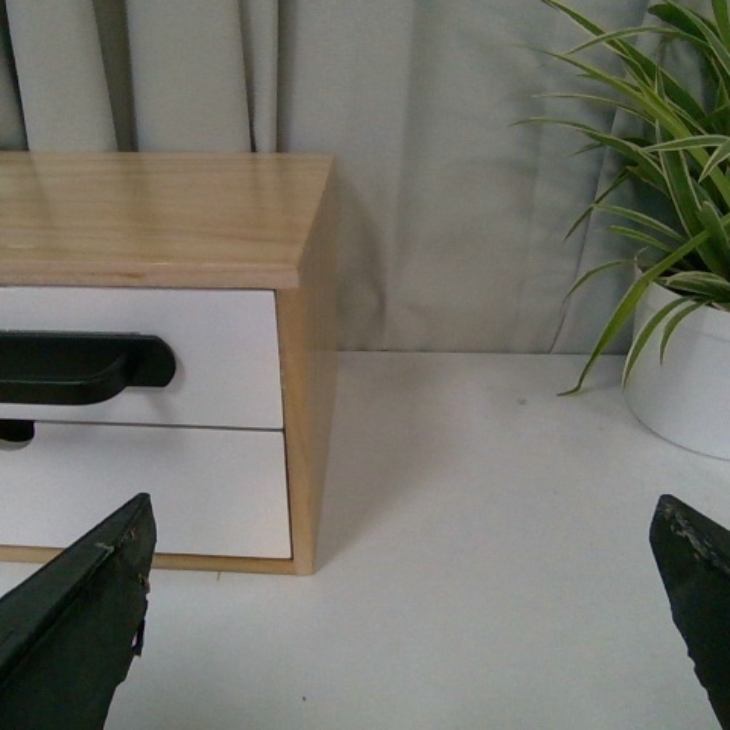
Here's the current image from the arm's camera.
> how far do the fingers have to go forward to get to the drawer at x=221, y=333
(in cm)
18.7
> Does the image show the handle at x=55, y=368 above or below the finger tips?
above
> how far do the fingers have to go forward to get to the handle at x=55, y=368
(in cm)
17.1
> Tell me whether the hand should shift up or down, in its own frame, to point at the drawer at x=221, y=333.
down
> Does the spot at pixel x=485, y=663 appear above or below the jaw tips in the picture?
below
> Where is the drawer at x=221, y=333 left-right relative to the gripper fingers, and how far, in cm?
6.7 to the left
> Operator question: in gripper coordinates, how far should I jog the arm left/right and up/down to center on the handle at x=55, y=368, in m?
0.144 to the left, 0.072 down
